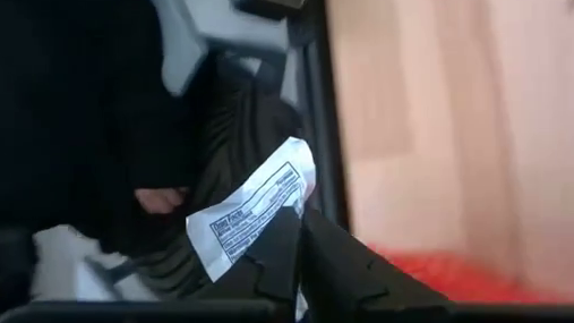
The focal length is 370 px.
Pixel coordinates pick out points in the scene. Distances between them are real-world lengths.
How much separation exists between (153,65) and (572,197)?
1.298 ft

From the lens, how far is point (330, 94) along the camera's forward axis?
0.831 ft

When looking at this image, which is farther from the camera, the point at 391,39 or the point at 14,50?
the point at 14,50

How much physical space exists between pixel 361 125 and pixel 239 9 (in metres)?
0.109

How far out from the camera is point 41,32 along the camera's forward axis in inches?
14.33

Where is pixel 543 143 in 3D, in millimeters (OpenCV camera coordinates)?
(114, -8, 170)

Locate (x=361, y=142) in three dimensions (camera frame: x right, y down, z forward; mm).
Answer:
(47, -12, 239)

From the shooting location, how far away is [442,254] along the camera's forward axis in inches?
7.88

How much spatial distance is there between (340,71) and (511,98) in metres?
0.105

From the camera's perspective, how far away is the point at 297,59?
268mm

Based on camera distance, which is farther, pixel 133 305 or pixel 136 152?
pixel 136 152

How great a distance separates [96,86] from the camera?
40.2 cm

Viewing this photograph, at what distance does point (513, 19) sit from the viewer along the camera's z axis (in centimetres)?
18.0

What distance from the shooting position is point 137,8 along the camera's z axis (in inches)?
16.46

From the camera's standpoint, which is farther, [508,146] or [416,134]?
[416,134]

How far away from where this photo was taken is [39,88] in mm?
362

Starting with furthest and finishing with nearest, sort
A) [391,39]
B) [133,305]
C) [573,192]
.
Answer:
[391,39] → [573,192] → [133,305]

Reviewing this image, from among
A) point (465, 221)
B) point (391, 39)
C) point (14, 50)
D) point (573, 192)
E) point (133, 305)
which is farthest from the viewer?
point (14, 50)

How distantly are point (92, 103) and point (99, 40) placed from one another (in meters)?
0.072

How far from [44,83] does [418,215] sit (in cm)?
37.6

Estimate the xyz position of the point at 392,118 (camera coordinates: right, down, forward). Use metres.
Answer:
(0.062, -0.025, 0.223)

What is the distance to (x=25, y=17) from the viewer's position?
357mm

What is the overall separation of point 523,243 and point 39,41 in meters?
0.440
